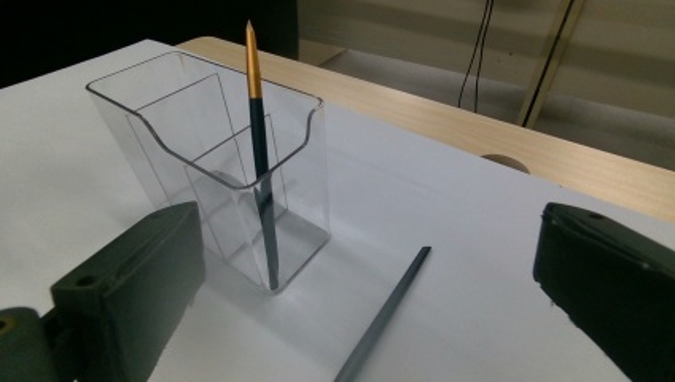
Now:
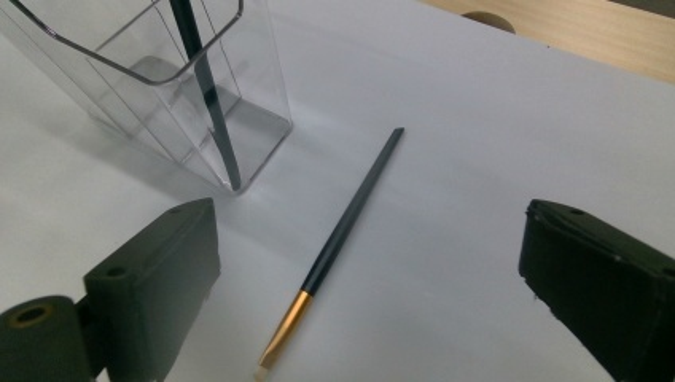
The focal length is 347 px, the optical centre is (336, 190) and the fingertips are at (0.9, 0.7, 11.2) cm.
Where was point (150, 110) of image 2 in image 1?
[217, 205]
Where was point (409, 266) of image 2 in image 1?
out of view
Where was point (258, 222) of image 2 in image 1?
[291, 322]
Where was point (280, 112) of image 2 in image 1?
[321, 224]
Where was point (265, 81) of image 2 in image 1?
[310, 197]
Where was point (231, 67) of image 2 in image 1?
[284, 183]
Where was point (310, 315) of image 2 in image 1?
out of view
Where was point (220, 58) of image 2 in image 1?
[277, 175]
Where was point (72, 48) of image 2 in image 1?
[176, 158]
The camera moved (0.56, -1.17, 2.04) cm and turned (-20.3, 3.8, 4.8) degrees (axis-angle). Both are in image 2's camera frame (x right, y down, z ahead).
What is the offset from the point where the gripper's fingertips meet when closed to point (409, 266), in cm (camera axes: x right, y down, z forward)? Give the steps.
In image 1: out of view, so can't triangulate
Estimated depth ≈ 16.9 cm
Right of the camera = (x - centre x) × depth / focal length = (409 - 336) × 16.9 / 347 = 3.6 cm
Down from the camera = (y - centre y) × depth / focal length = (266 - 190) × 16.9 / 347 = 3.7 cm
Offset = (right, down, depth) - fingertips = (3.6, 3.7, 16.9) - (0.9, 0.7, 11.2) = (2.7, 3.0, 5.7) cm
If I closed now, would that point be between the fingertips? no
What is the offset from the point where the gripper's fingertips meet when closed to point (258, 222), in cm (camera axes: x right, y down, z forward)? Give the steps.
In image 1: (291, 322)
Lens distortion: small
Corrected for the turn = (291, 322) rotated by (20.3, -3.8, -4.8) degrees = (277, 198)
Disparity in y = 198 - 222 = -24 px
Pixels from centre = 198 - 190 = 8 px
Depth = (focal length × move down - pixels from centre × move ahead) / disparity = (347 × (-1.17) - 8 × 2.04) / (-24) = (-405.99 - 16.32) / (-24) = -422.31 / (-24) = 17.6 cm
Right of the camera = (x - centre x) × depth / focal length = (258 - 336) × 17.6 / 347 = -4.0 cm
Down from the camera = (y - centre y) × depth / focal length = (222 - 190) × 17.6 / 347 = 1.6 cm
Offset = (right, down, depth) - fingertips = (-4.0, 1.6, 17.6) - (0.9, 0.7, 11.2) = (-4.9, 0.9, 6.4) cm
If I closed now, would that point be between the fingertips? no
